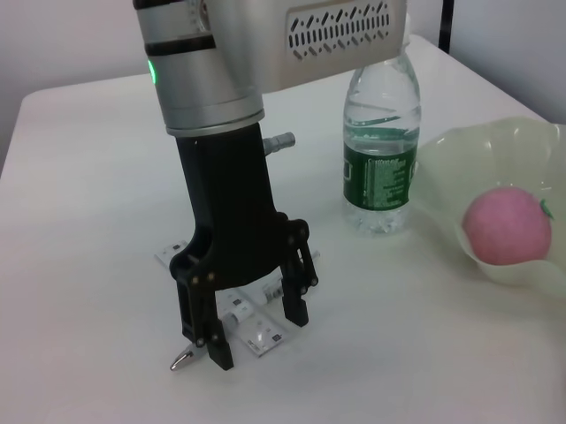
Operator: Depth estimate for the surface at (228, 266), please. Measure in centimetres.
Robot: roughly 29.2 centimetres
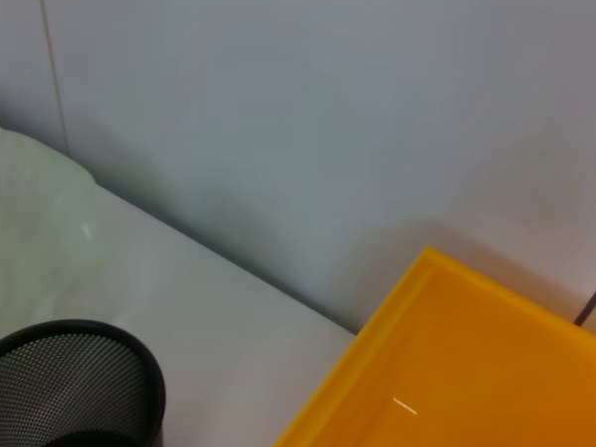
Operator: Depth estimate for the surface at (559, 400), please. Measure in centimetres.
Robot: roughly 30.6 centimetres
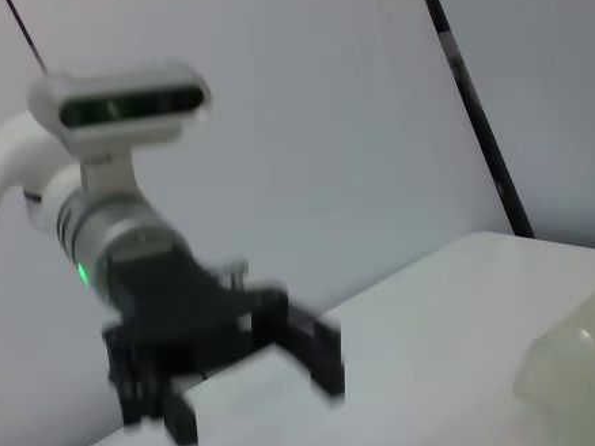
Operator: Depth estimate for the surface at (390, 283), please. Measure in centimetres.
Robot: roughly 91.4 centimetres
